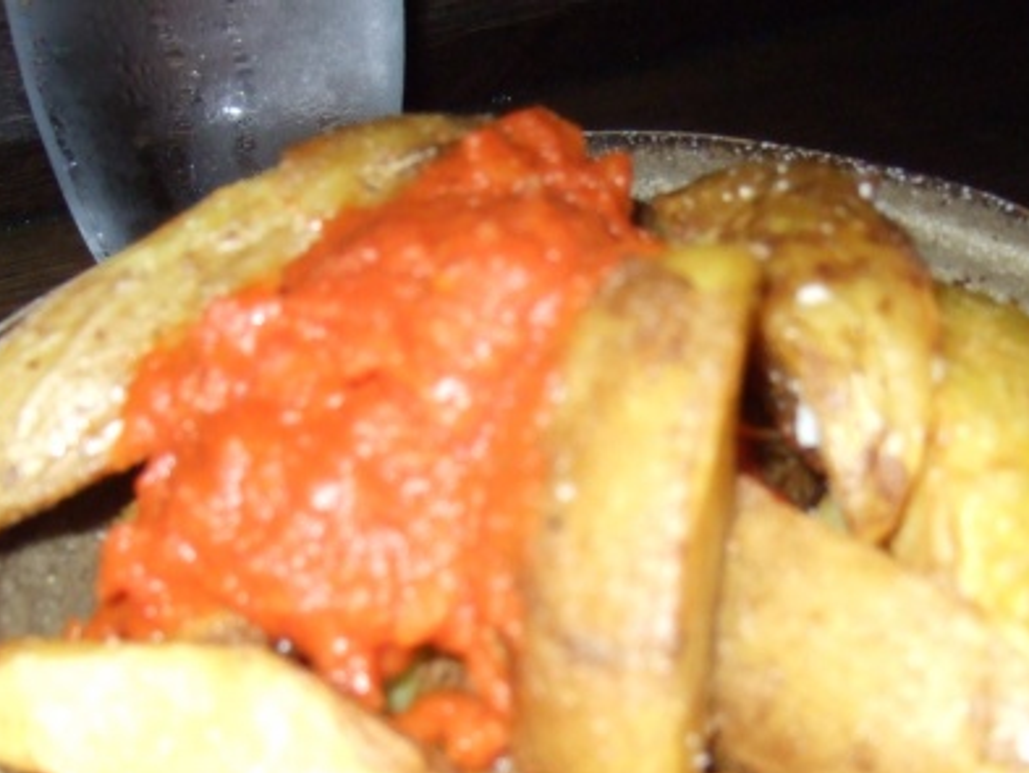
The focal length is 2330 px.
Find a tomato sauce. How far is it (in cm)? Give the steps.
Position in the image: (375, 431)
Edge pixels: (260, 624), (564, 127)
Apparent size = √((564 − 260)² + (624 − 127)²) = 583 px
Physical size ≈ 6.9 cm
Distance = focal length × physical size / apparent size = 2330 × 6.9 / 583 = 27.6 cm
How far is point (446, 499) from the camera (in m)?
0.269
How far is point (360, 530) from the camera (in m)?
0.272
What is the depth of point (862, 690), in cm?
26.3
